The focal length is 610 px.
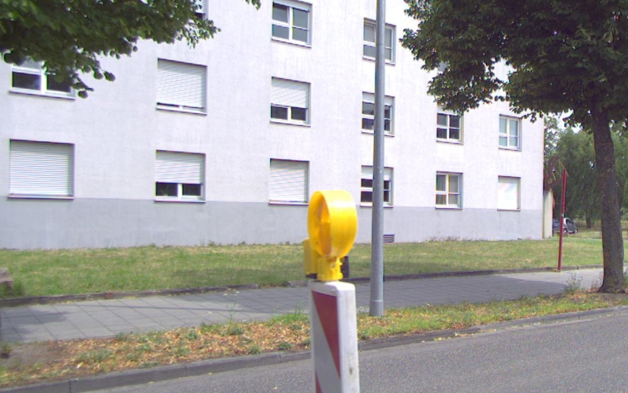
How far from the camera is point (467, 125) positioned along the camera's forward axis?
2583 cm

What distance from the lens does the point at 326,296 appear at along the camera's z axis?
1004cm

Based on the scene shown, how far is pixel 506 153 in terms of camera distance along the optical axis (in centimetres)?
2711

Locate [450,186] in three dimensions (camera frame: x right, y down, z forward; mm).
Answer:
(5900, -391, 25678)

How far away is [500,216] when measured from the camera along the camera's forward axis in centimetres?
2695

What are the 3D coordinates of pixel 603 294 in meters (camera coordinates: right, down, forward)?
(5.12, 1.68, 10.11)

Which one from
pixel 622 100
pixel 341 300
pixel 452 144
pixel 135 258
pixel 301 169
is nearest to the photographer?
pixel 341 300

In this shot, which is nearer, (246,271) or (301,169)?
(246,271)

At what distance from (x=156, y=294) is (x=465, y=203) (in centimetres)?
1832

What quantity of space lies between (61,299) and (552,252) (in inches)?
524

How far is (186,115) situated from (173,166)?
1600mm

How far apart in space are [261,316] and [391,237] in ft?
49.7

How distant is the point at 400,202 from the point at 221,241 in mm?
8103

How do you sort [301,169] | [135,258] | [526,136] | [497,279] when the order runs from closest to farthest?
[497,279], [135,258], [301,169], [526,136]

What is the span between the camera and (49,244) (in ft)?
58.8

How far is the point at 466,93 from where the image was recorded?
39.1 feet

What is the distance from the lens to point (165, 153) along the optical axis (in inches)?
772

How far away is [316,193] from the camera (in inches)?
871

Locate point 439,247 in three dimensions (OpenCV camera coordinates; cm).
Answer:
(394, 155, 1868)

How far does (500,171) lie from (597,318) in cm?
1932

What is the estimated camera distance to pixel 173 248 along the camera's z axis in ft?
55.8

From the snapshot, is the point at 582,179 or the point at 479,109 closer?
the point at 479,109
